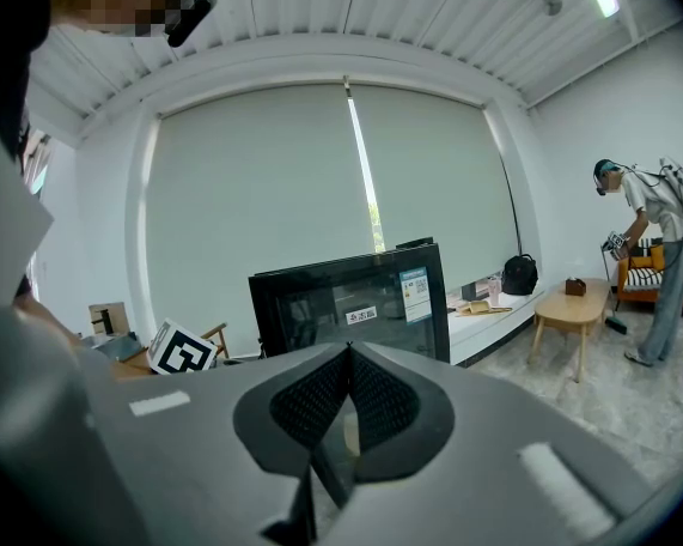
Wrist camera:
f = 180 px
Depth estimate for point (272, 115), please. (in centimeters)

I'd estimate 105.4 centimeters.

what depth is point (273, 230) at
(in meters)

Approximately 1.136 meters.

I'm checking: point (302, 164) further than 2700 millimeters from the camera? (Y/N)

N.

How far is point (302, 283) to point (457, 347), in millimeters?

Estimated: 1383 millimeters.

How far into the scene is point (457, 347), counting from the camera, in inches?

Roughly 46.2 inches from the viewpoint.

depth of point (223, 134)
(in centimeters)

Roughly 101.7 centimeters from the viewpoint.

